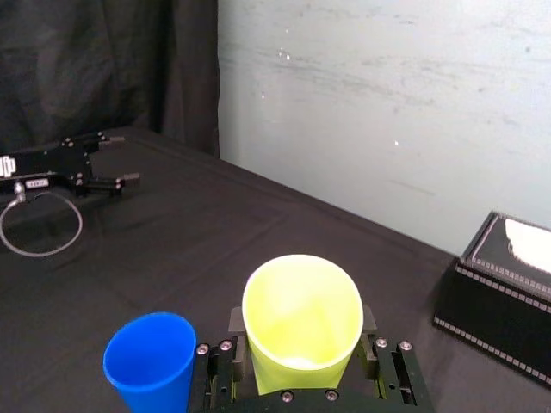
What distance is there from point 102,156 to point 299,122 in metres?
0.474

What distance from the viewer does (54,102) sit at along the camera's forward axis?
0.742m

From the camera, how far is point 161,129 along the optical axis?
37.96 inches

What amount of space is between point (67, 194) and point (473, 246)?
61.5 cm

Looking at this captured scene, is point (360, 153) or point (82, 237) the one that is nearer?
point (82, 237)

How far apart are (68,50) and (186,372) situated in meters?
0.758

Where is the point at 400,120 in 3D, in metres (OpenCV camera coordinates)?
(0.254, -0.190, 0.704)

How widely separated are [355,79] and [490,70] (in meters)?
0.257

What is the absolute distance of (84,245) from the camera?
18.44 inches

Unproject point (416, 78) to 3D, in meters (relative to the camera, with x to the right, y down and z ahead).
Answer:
(0.268, -0.260, 0.656)

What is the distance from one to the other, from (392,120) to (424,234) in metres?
0.267

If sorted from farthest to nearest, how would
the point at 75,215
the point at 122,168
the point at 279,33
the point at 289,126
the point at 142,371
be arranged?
the point at 289,126
the point at 279,33
the point at 122,168
the point at 75,215
the point at 142,371

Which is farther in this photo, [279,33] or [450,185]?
[279,33]

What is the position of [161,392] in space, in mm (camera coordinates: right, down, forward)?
(-79, 121, 225)

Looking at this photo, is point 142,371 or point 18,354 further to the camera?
point 18,354

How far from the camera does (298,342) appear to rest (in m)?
0.193

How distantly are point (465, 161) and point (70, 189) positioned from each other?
663mm

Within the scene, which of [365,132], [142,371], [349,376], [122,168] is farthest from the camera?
[365,132]

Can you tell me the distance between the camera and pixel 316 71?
794 mm

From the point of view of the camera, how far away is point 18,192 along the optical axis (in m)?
0.374

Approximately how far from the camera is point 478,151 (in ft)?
2.068

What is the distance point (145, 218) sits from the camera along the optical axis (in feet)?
1.740

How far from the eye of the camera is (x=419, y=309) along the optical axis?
0.391m
